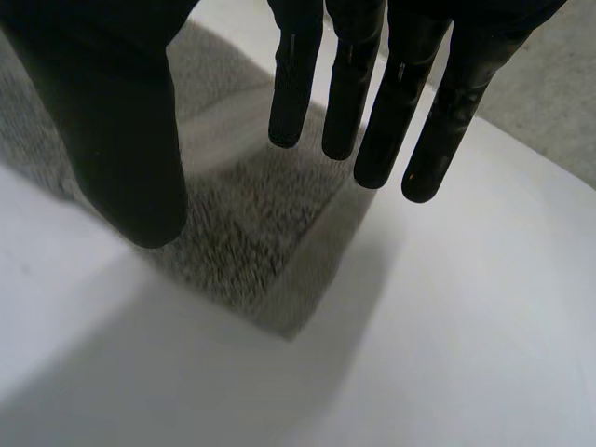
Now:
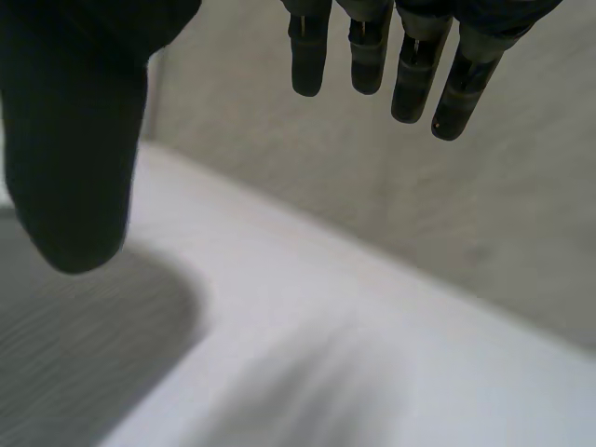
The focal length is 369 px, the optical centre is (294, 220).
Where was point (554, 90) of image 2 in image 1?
out of view
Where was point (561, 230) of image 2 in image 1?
out of view
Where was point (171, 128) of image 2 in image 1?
out of view
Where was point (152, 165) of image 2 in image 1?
out of view
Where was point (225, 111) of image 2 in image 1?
out of view
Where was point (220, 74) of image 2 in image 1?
out of view
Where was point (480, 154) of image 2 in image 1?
out of view
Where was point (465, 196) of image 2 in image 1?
out of view
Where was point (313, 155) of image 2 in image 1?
out of view
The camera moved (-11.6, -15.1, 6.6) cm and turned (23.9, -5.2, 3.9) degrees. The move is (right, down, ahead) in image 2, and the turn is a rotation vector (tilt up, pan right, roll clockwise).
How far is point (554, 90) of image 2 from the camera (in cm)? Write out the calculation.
Same point in image 1: out of view, so can't triangulate
Depth ≈ 49.1 cm
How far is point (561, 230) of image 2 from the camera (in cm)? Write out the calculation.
Same point in image 1: out of view, so can't triangulate
Depth ≈ 51.2 cm
